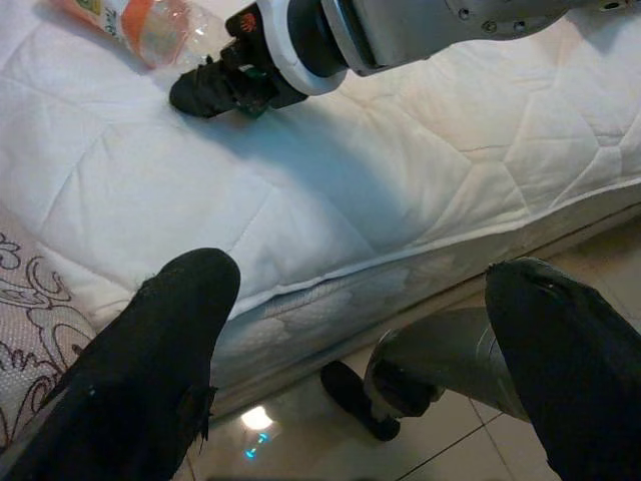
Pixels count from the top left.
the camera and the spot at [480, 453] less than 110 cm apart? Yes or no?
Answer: yes
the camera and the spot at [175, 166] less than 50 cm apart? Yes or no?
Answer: yes
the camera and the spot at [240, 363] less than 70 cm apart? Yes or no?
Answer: yes
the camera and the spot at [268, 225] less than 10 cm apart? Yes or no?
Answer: no
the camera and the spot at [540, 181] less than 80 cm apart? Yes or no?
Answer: yes
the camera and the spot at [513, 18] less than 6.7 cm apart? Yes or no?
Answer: no
